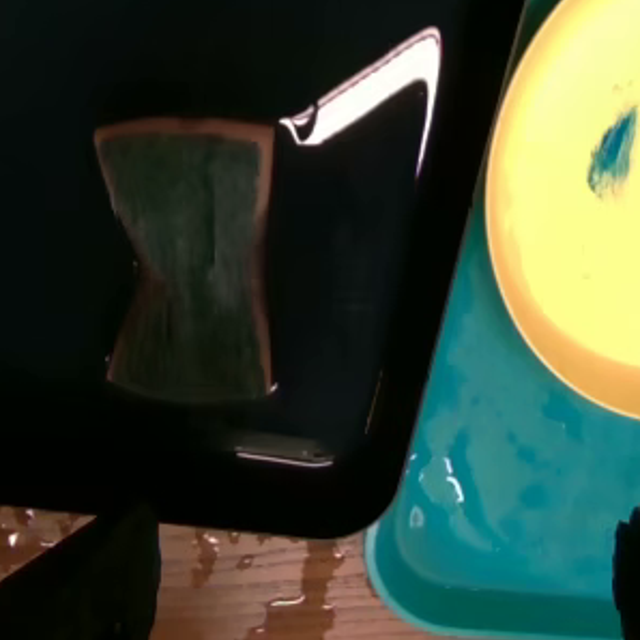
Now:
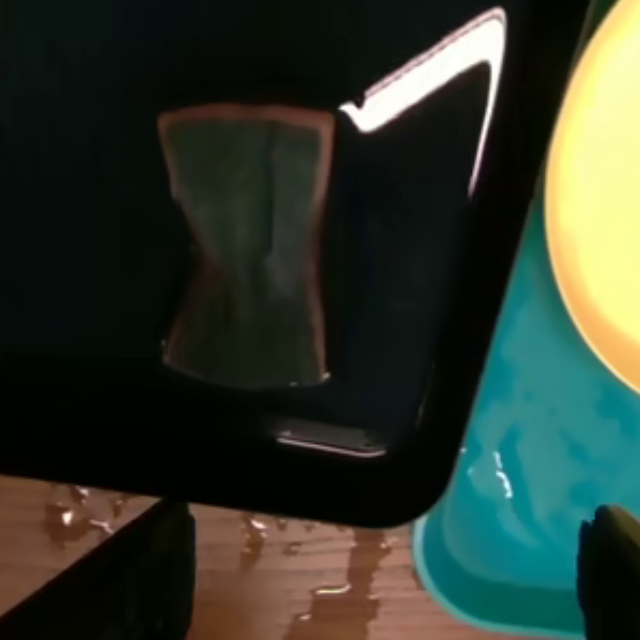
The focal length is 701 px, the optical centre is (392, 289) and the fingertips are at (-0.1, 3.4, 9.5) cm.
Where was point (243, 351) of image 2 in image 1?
[188, 365]
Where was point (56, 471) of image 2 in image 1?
out of view
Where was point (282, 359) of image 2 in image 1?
[228, 373]
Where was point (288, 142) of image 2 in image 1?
[228, 156]
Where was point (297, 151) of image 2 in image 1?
[237, 164]
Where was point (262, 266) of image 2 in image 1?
[205, 279]
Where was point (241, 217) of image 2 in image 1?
[182, 232]
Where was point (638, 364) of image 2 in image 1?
[582, 366]
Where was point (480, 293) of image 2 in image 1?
[423, 301]
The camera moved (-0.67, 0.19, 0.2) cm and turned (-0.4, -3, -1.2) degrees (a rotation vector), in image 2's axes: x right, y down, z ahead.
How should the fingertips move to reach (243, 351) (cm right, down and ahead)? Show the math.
In image 1: (188, 365)
Lens distortion: small, but the point shifts too little to triangulate reliably
Depth ≈ 23.4 cm
Right of the camera = (x - centre x) × depth / focal length = (243 - 392) × 23.4 / 701 = -5.0 cm
Down from the camera = (y - centre y) × depth / focal length = (351 - 289) × 23.4 / 701 = 2.1 cm
Offset = (right, down, depth) - fingertips = (-5.0, 2.1, 23.4) - (-0.1, 3.4, 9.5) = (-4.9, -1.3, 13.9) cm
Would closing now pinch that exact spot? no
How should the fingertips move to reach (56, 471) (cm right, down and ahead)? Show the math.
In image 1: out of view, so can't triangulate
Depth ≈ 22.8 cm
Right of the camera = (x - centre x) × depth / focal length = (56 - 392) × 22.8 / 701 = -10.9 cm
Down from the camera = (y - centre y) × depth / focal length = (471 - 289) × 22.8 / 701 = 5.9 cm
Offset = (right, down, depth) - fingertips = (-10.9, 5.9, 22.8) - (-0.1, 3.4, 9.5) = (-10.8, 2.5, 13.3) cm
Would closing now pinch that exact spot? no
